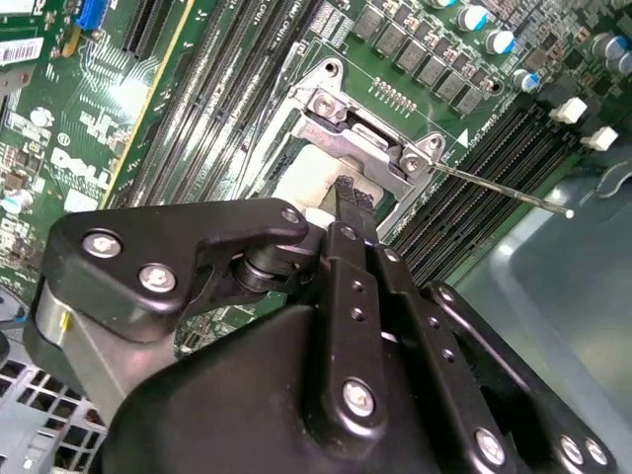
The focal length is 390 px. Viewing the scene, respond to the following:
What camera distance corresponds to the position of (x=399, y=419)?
0.072m

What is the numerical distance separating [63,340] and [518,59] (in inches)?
7.07

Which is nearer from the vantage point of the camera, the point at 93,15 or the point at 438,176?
the point at 93,15

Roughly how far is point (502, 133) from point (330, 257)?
114mm

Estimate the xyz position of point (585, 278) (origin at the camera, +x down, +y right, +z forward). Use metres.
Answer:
(0.018, 0.109, 0.156)

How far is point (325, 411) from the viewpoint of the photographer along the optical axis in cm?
5.9

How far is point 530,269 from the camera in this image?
0.181 metres

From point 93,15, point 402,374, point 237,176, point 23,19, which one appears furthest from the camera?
point 237,176

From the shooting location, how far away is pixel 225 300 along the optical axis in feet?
0.335

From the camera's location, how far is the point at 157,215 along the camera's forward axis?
0.086 m

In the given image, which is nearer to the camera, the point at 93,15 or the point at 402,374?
the point at 402,374

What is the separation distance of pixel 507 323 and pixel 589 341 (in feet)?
0.118

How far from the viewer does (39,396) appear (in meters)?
0.240

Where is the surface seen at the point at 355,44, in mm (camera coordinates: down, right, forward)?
(-75, 16, 154)

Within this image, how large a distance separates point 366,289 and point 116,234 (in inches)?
2.19

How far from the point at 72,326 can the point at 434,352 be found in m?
0.070

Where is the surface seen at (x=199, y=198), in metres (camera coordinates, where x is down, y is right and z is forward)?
(-0.017, -0.054, 0.184)

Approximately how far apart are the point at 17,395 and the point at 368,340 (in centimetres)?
25.9

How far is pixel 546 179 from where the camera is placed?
0.601ft

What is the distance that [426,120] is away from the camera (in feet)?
0.556

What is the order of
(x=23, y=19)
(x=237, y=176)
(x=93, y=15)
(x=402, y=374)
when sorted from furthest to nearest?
1. (x=237, y=176)
2. (x=93, y=15)
3. (x=23, y=19)
4. (x=402, y=374)

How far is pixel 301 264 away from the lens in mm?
111

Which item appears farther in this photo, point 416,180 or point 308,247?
point 416,180
